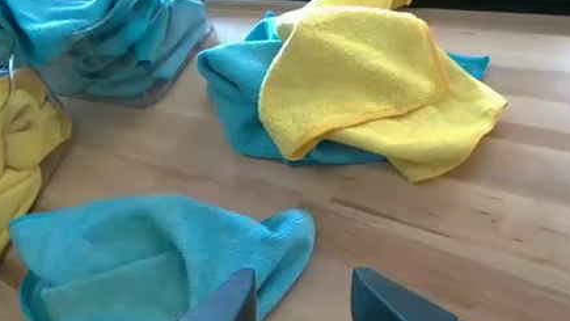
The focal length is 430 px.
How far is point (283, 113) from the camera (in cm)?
32.2
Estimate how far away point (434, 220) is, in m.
0.295
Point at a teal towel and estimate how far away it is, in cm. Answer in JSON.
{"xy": [232, 63], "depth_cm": 35.6}
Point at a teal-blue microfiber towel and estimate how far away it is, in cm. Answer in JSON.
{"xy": [127, 257], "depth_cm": 32.9}
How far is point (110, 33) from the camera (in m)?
0.415
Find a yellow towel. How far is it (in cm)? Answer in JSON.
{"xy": [367, 89], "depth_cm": 31.6}
